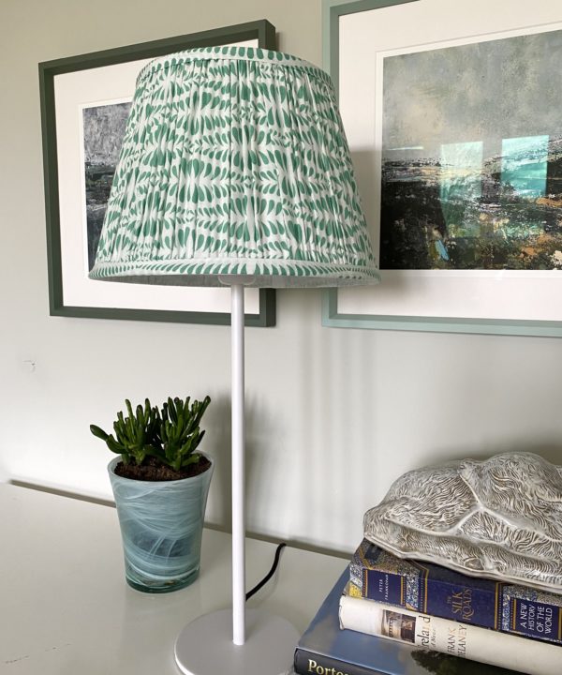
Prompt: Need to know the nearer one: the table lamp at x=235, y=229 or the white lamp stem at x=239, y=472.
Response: the table lamp

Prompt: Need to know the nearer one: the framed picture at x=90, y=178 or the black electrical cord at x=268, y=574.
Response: the black electrical cord

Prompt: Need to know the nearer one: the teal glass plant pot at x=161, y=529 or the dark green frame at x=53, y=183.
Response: the teal glass plant pot

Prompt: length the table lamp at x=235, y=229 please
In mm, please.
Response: 476 mm

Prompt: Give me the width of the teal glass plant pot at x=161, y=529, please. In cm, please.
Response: 10.8 cm

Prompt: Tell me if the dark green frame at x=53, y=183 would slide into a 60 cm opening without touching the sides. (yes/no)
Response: yes

